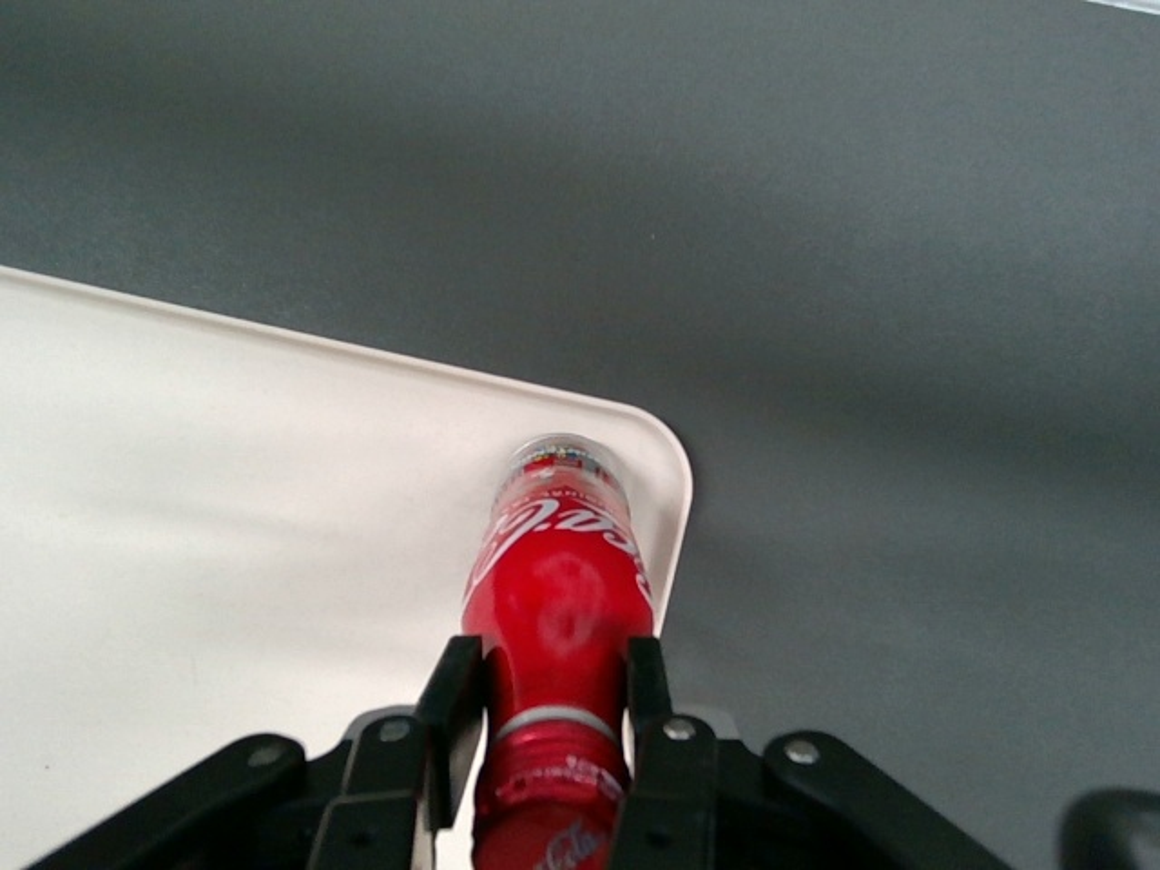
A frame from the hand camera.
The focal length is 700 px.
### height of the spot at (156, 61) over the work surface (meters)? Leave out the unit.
0.000

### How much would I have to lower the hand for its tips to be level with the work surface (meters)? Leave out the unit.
0.131

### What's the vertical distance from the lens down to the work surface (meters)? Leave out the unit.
0.283

